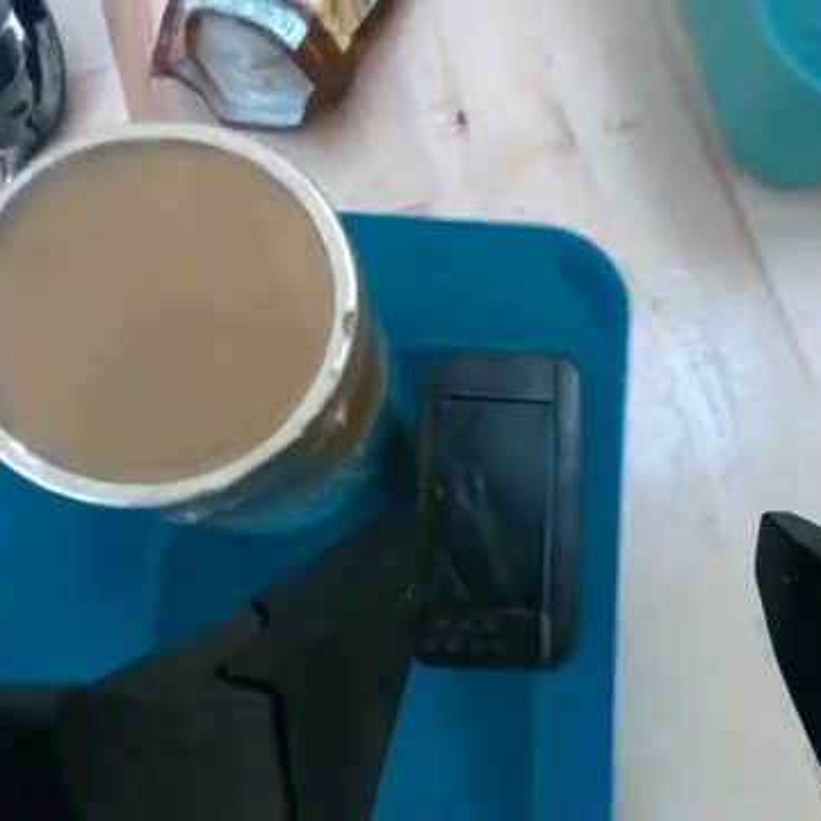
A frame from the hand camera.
If the robot picked up the dark blue tray @ <580, 309>, it would carry it to the round tan-lidded jar @ <149, 309> by moving it to the left in the frame.
Compared with the round tan-lidded jar @ <149, 309>, the dark blue tray @ <580, 309> is, in distance from the camera, farther.
